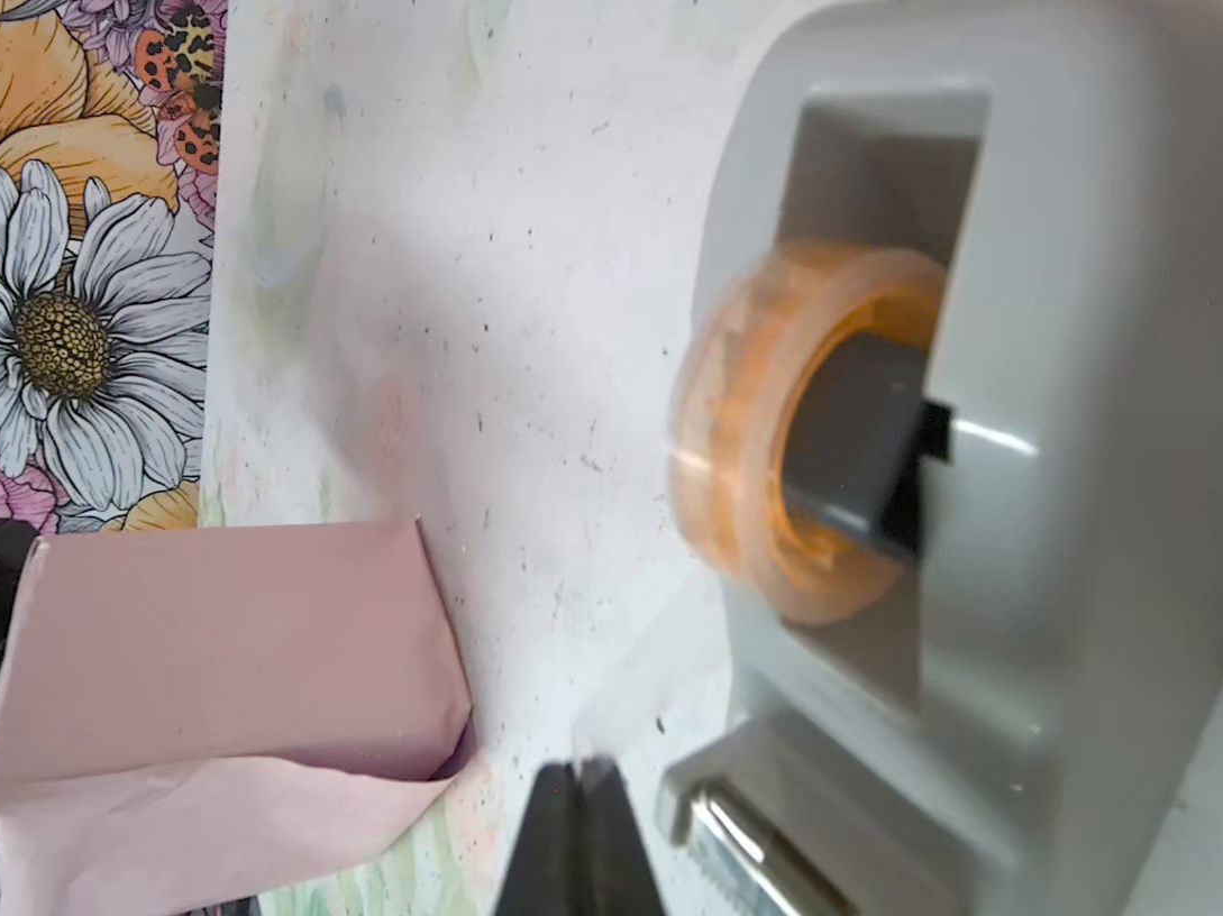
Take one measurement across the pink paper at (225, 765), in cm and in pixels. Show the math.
True size ~ 12.7 cm
Opposite edges: (178, 532), (251, 894)
Size in the image = sqrt((251 - 178)**2 + (894 - 532)**2) = 369 px
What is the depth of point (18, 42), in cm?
70.1
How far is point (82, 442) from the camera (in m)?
0.80
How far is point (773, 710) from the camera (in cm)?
11.5
